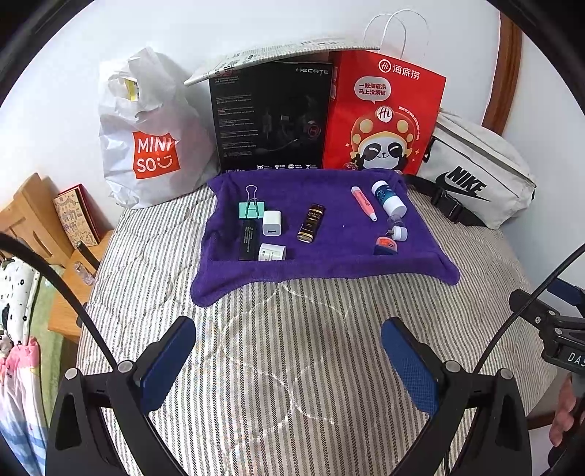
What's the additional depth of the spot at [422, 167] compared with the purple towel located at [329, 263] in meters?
0.157
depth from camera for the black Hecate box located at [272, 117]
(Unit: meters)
0.347
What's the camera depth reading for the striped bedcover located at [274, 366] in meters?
0.228
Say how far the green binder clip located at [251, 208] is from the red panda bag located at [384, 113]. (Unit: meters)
0.306
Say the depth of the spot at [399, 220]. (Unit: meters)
0.332
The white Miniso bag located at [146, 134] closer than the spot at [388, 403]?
no
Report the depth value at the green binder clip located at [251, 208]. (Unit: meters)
0.354
